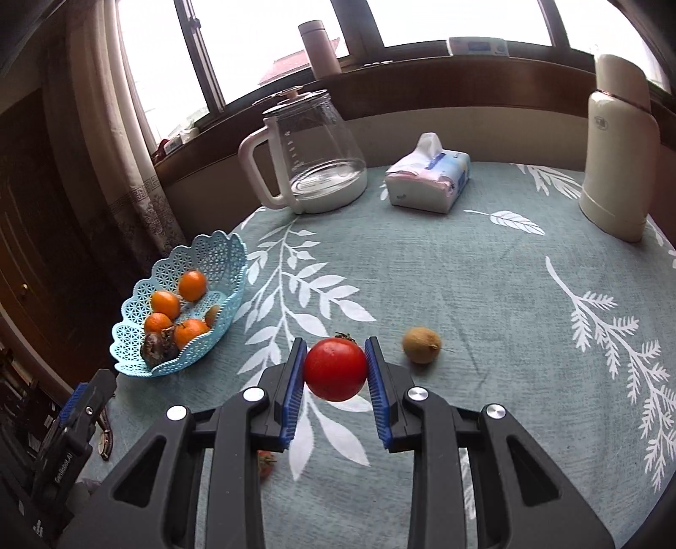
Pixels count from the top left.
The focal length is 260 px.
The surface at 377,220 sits 33.8 centimeters from the camera.
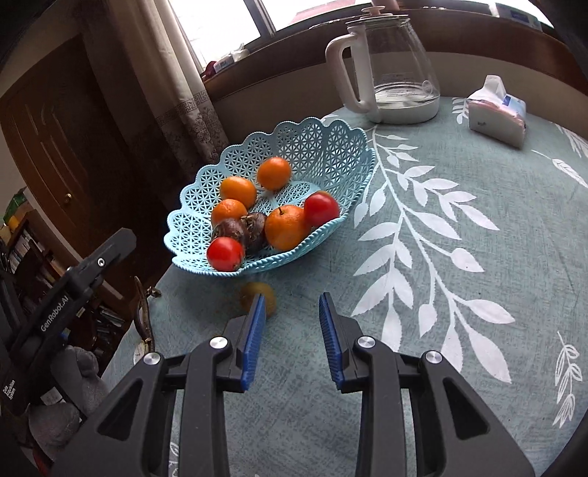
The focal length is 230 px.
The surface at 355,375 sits 6.5 centimeters from the camera.
